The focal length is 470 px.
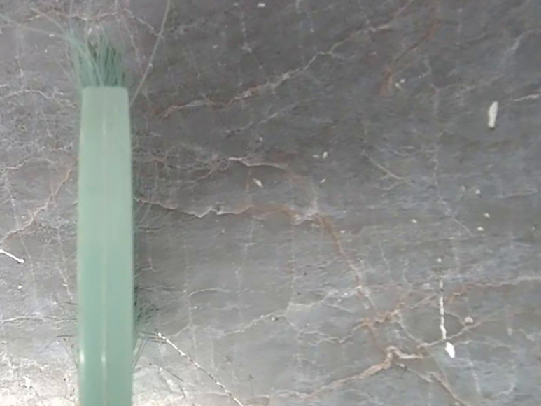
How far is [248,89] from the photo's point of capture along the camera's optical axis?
8.24 inches

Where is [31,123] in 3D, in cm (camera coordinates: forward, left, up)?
(19.1, 10.3, 3.4)

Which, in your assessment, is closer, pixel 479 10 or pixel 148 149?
pixel 148 149

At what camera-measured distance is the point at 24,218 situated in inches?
7.55

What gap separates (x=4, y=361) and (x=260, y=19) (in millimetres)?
181

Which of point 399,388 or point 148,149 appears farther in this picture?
point 399,388

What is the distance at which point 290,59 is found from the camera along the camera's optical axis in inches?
8.36

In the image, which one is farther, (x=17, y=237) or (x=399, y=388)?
(x=399, y=388)

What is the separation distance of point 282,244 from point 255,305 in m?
0.027

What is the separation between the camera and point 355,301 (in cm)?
22.1

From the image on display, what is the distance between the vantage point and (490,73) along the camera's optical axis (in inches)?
8.94

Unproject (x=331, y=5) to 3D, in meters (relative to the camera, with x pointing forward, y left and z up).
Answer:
(0.215, -0.019, 0.072)

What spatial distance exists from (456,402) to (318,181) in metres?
0.106

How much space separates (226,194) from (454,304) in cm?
10.3

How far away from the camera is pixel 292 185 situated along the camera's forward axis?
214 millimetres

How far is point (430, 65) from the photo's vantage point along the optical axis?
0.223 meters

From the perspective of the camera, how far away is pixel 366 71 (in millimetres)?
218

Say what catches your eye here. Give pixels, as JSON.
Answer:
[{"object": "pale green brush", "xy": [106, 249]}]
